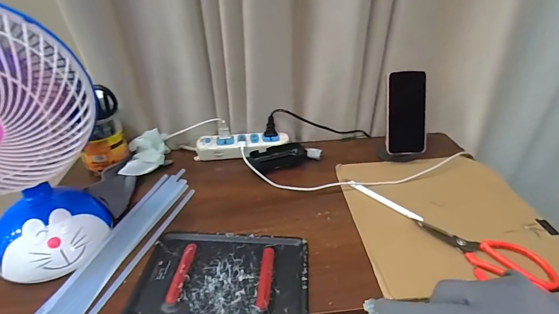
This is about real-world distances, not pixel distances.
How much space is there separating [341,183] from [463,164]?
240 mm

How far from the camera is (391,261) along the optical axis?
0.433 meters

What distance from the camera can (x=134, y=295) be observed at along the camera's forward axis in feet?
1.312

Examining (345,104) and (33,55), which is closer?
(33,55)

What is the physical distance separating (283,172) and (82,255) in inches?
13.59

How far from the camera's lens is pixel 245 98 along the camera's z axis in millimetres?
639

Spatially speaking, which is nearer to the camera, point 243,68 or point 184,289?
point 184,289

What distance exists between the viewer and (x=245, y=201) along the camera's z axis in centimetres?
54.2

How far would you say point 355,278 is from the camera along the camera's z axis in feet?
1.378

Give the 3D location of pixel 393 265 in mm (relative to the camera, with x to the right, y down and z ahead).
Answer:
(152, 144, 429)

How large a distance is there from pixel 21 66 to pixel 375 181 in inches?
20.45

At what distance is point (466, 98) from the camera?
63.6 cm

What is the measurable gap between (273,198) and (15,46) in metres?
0.387

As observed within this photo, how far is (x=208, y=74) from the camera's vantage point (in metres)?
0.598

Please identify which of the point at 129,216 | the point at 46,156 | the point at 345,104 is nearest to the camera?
the point at 46,156

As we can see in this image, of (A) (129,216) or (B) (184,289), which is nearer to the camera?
(B) (184,289)

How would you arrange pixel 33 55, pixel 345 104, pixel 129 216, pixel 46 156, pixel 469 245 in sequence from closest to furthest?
pixel 33 55
pixel 46 156
pixel 469 245
pixel 129 216
pixel 345 104

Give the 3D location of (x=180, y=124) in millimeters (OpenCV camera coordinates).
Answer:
(-203, -67, 664)

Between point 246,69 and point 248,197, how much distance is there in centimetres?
23.6

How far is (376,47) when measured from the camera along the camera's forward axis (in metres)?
0.598

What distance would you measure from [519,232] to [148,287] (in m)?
0.525

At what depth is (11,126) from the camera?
317 mm

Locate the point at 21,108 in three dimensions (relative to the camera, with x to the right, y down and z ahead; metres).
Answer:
(-0.251, -0.047, 0.314)
